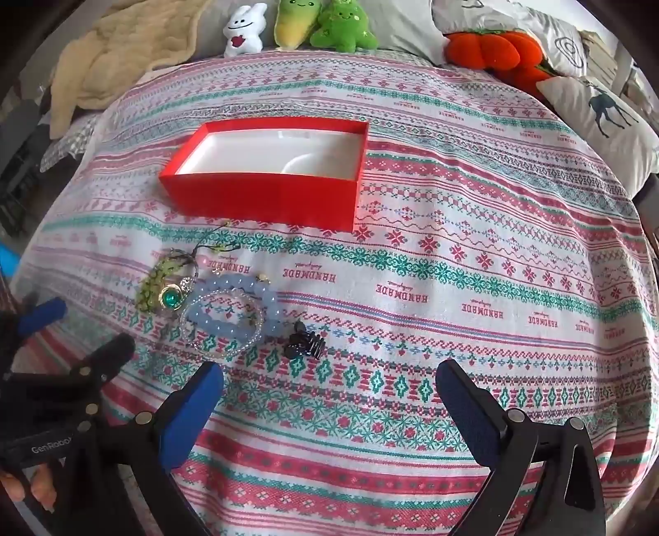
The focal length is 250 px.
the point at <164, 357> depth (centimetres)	15.7
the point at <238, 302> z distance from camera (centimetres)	18.2
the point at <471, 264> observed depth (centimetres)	19.2
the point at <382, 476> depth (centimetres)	12.4
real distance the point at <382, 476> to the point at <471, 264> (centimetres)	17.6
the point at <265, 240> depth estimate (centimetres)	20.3
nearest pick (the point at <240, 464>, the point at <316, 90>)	point at <240, 464>
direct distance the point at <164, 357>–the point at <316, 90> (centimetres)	39.0
